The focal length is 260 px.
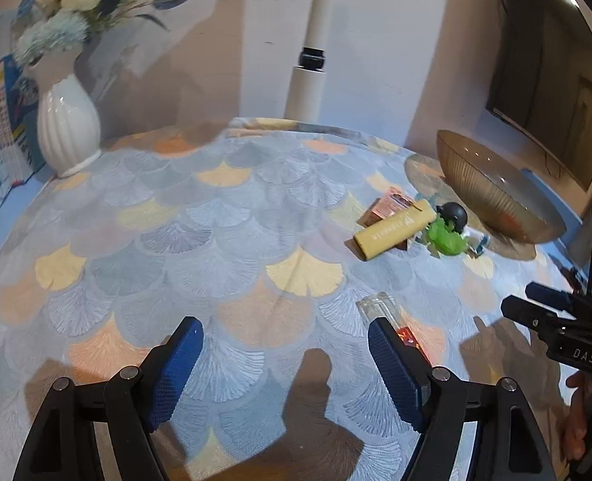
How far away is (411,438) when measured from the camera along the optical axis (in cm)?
10.1

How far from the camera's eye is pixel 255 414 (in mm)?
105

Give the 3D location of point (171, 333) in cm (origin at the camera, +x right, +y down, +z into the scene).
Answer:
(-7.0, 5.2, 12.7)

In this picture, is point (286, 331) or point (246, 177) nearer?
point (286, 331)

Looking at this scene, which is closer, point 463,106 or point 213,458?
point 213,458

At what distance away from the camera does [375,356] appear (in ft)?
0.334

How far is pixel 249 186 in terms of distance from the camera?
249mm

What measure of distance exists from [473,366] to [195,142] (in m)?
0.368

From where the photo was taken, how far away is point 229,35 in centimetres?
29.4

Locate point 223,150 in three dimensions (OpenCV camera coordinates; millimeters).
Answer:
(-86, -109, 291)

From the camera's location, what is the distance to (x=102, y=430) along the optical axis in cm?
7.5

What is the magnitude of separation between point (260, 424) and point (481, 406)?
0.319 ft

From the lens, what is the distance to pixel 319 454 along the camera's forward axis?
0.093 metres

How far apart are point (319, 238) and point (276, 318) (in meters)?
0.083

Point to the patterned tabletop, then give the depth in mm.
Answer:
[202, 231], 192 mm

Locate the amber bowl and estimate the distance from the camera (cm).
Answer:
(494, 189), 23.0 cm

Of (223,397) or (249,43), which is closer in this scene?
(223,397)

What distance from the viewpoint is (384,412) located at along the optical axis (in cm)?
11.4

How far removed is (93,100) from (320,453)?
534 mm

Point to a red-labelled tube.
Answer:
(388, 316)
